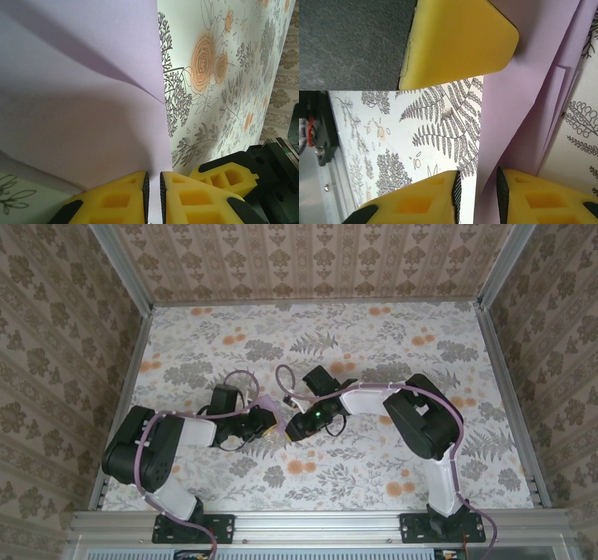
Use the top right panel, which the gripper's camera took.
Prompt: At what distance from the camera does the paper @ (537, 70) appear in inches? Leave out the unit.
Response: 3.3

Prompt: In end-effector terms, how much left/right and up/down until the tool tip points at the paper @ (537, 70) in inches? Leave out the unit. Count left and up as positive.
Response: [-0.9, 1.8]

